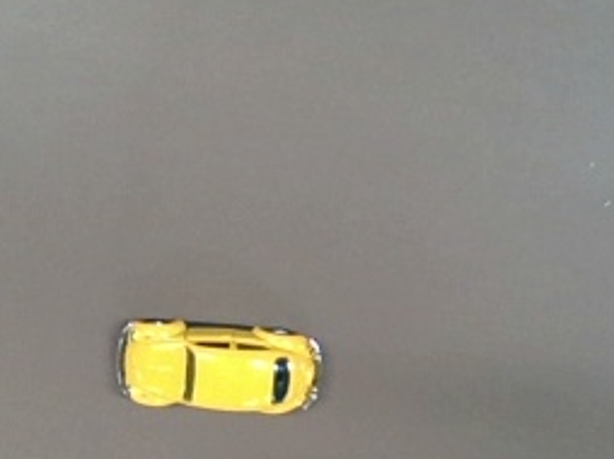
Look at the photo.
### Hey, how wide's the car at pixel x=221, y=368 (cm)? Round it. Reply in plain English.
For the car at pixel x=221, y=368, the width is 4 centimeters.

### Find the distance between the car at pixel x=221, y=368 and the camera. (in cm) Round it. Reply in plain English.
The camera sees the car at pixel x=221, y=368 at a depth of 50 centimeters.

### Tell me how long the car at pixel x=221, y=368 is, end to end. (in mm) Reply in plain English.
The maximum extent of the car at pixel x=221, y=368 is roughly 112 millimeters.

